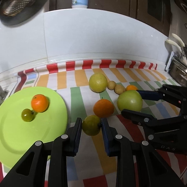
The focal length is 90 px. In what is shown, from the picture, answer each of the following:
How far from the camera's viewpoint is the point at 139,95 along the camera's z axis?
0.14m

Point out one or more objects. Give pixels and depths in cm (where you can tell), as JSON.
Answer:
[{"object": "lime-green plate", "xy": [13, 136]}, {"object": "yellow-green fruit", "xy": [98, 82], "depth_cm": 21.5}, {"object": "small green tomato", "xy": [28, 115], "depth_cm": 13.8}, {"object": "yellow-green tomato", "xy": [91, 125], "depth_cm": 10.7}, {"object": "small orange", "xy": [131, 88]}, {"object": "striped cloth", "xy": [78, 80], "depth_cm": 27.7}]

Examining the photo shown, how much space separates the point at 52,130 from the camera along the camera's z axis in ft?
0.44

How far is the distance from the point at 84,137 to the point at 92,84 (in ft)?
0.42

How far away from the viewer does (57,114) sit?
0.16 meters

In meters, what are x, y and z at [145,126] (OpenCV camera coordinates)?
(0.069, 0.043, 0.097)

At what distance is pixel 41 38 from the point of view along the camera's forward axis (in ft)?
0.75

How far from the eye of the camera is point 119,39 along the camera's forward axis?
309 mm

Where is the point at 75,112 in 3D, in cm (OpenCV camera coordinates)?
(-3.9, 4.1, 18.4)

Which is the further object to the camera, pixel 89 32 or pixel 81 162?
pixel 89 32

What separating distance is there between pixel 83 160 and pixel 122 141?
0.09m

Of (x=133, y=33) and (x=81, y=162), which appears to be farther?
(x=133, y=33)

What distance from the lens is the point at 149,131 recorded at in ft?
0.28

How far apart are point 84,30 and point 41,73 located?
0.751 ft

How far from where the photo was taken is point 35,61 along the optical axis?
27.5 cm

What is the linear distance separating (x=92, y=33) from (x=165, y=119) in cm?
33.2

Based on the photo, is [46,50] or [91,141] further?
[46,50]

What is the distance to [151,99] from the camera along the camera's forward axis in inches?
5.62
